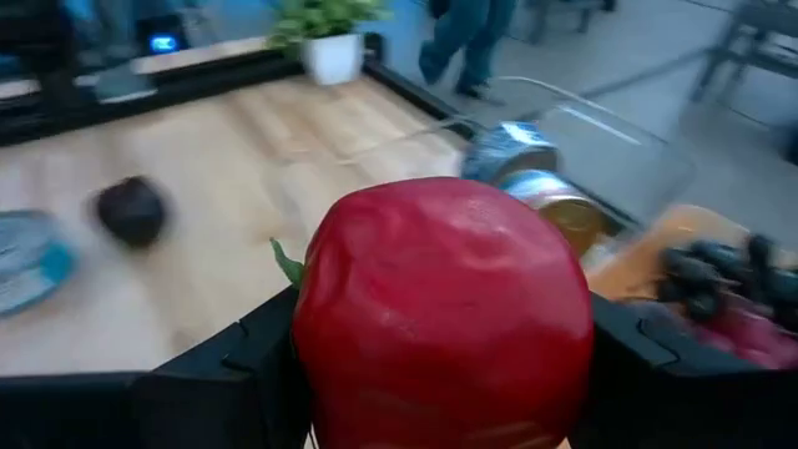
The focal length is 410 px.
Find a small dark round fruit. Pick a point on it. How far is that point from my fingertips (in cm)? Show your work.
Where the fingertips would meet: at (436, 290), depth ~ 10.9 cm
Small dark round fruit: at (131, 211), depth ~ 31.3 cm
Ahead = object depth - fingertip depth = 31.3 - 10.9 = 20.4 cm
Right of the fingertips ~ -21.7 cm
Down from the fingertips ~ -2.6 cm
Distance = sqrt(ahead**2 + right**2 + down**2) = sqrt(20.4**2 + (-21.7)**2 + (-2.6)**2) = 29.9 cm
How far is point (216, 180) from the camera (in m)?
0.41
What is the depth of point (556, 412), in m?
0.07
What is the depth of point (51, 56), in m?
0.43
